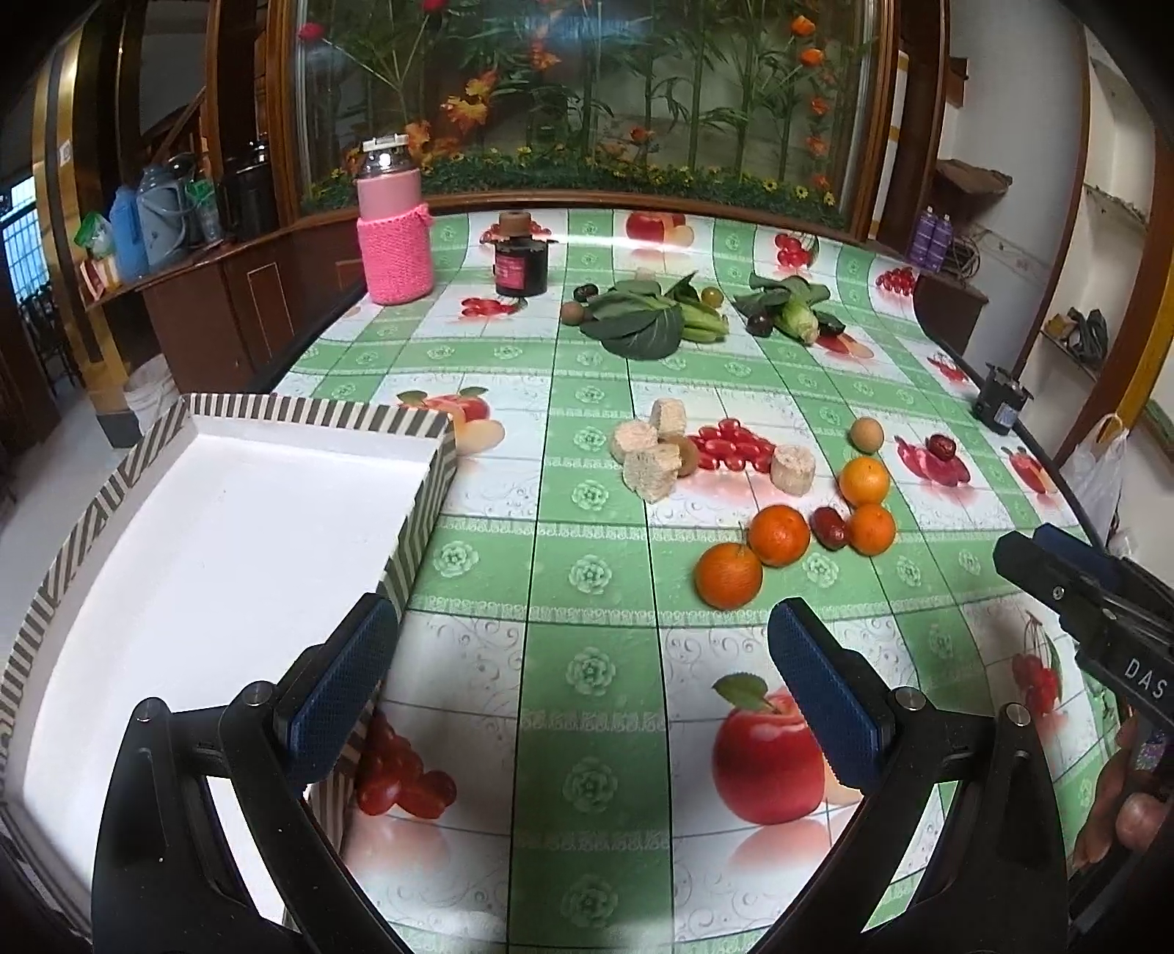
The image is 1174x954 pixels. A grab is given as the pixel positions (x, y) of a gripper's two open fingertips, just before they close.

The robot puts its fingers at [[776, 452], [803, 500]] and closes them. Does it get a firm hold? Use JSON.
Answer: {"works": true}

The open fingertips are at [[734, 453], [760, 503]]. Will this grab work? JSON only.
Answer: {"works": false, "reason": "misses"}

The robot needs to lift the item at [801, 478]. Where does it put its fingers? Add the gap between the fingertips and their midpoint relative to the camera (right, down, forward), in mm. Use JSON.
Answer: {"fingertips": [[754, 458], [824, 494]], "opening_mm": 52, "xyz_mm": [130, -3, 264]}

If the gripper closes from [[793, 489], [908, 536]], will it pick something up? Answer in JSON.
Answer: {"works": false, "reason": "slips"}

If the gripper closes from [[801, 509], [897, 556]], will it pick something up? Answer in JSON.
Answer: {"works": true}

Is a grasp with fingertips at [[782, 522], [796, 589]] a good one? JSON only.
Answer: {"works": false, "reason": "misses"}

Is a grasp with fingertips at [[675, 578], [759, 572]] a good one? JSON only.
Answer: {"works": true}

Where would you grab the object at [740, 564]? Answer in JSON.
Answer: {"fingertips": [[704, 528], [740, 655]]}

